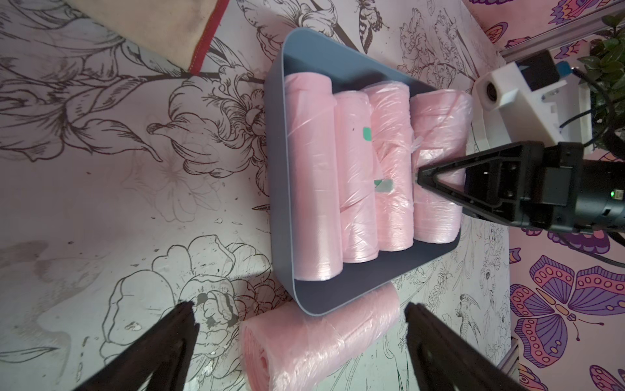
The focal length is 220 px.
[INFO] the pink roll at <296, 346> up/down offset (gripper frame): down: 52mm
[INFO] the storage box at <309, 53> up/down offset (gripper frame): up: 101mm
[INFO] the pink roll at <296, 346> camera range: 134mm
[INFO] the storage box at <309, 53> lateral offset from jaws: right: 5mm
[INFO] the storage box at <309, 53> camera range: 168mm
